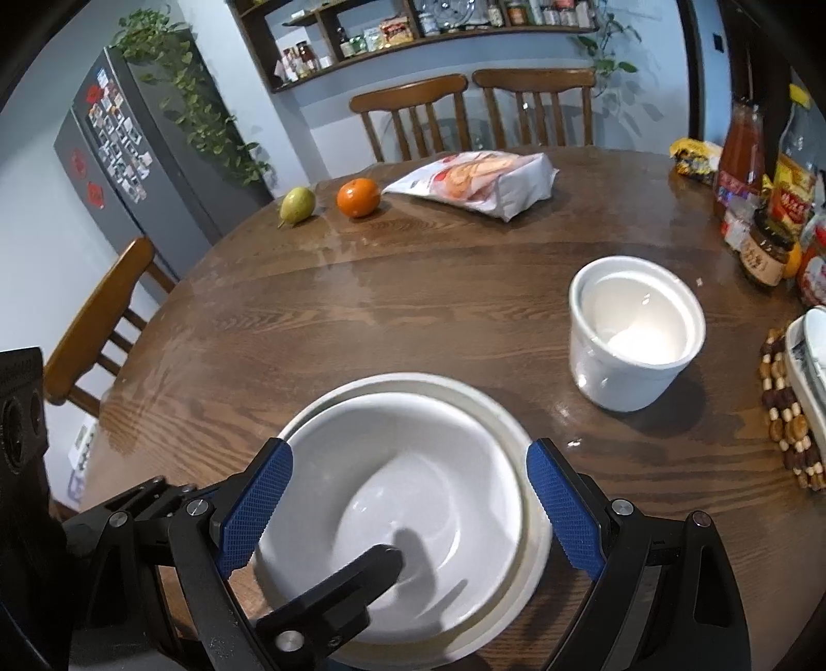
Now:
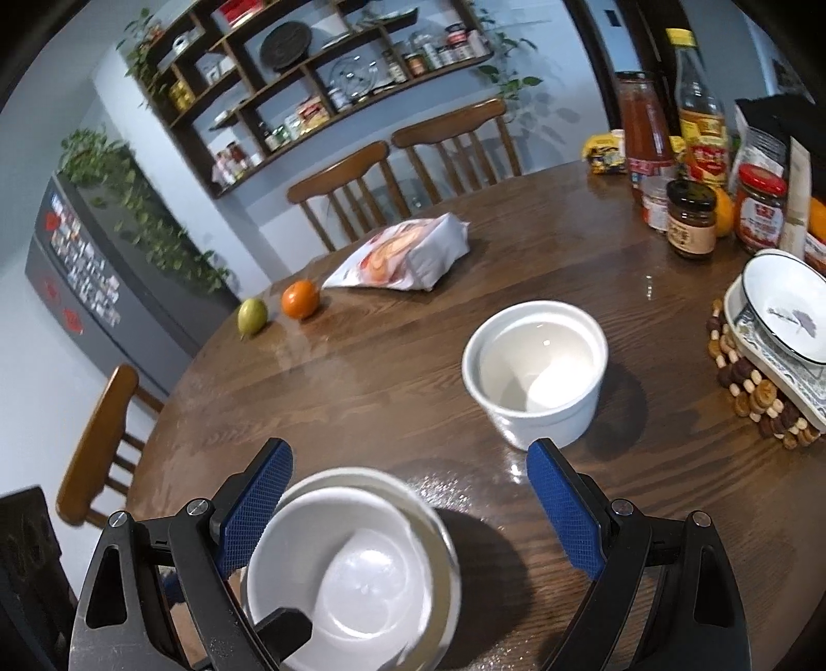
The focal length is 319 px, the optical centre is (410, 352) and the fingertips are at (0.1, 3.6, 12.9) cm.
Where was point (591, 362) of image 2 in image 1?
[683, 336]
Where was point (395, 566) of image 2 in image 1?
[438, 502]
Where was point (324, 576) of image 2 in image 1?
[350, 501]
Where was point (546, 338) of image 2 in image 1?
[646, 298]
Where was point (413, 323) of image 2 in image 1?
[485, 247]
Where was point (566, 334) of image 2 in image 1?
[660, 302]
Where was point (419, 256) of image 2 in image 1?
[508, 183]
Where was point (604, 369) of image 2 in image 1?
[698, 346]
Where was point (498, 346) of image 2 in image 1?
[596, 289]
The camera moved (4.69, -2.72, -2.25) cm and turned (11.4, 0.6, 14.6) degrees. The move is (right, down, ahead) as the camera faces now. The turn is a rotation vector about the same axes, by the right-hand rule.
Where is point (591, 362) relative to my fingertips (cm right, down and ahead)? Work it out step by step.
Same point in image 1: (683, 336)
Lens distortion: too large to triangulate
Depth ≈ 15.9 cm
Right of the camera ≈ 10.2 cm
Down from the camera ≈ 0.6 cm
From the fingertips = (right, down, depth) - fingertips = (10.2, 0.6, 15.9) - (0.1, 3.6, 12.9) = (10.1, -3.0, 3.0) cm
Would closing now pinch that exact spot? no
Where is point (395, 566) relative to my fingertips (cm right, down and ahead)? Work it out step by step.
Same point in image 1: (438, 502)
Lens distortion: too large to triangulate
Depth ≈ 16.1 cm
Right of the camera ≈ -0.9 cm
Down from the camera ≈ 13.0 cm
From the fingertips = (right, down, depth) - fingertips = (-0.9, 13.0, 16.1) - (0.1, 3.6, 12.9) = (-1.0, 9.4, 3.2) cm
Would closing now pinch that exact spot? no
